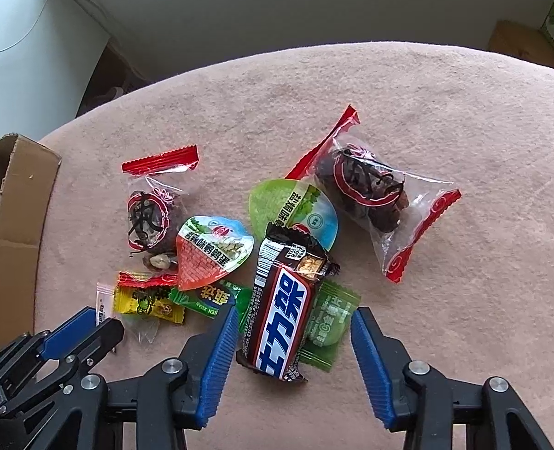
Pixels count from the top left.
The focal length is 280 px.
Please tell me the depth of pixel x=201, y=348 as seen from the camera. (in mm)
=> 85
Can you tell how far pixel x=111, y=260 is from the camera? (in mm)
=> 184
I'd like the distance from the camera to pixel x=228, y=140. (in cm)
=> 17.6
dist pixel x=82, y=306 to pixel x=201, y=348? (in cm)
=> 16.9
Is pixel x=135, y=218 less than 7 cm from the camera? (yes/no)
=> no
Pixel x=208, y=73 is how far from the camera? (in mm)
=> 196
